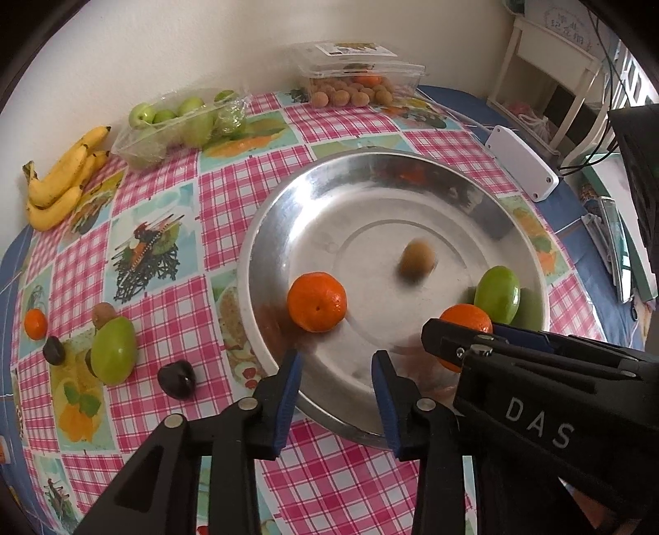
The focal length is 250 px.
If this image were projected onto a thin screen and watched from behind the screen, would the blurred kiwi appear to the right or left of the tangerine near (316, 301)?
(A) left (B) right
(A) left
Taking horizontal pixel position as a number rising toward the right, does the tangerine near (316, 301) score lower than the blurred kiwi?
(A) no (B) yes
(B) yes
